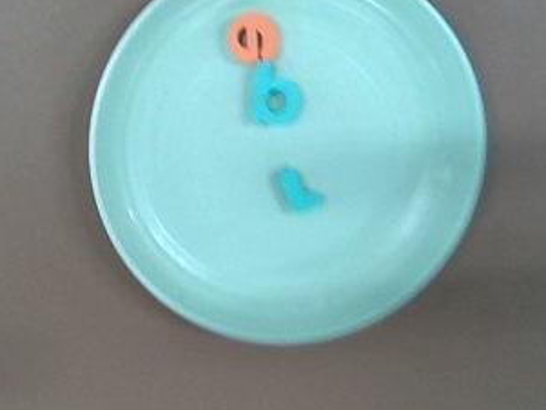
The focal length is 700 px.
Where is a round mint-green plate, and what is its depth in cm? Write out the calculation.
Position in the image: (385, 136)
Edge pixels: (145, 286), (427, 4)
Span in the image = √((427 − 145)² + (286 − 4)²) = 399 px
True span ≈ 19.9 cm
Depth = focal length × true span ÷ span in the image = 700 × 19.9 ÷ 399 = 34.9 cm
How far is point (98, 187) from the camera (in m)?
0.35
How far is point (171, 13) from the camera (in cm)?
34.0
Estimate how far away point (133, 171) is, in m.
0.36
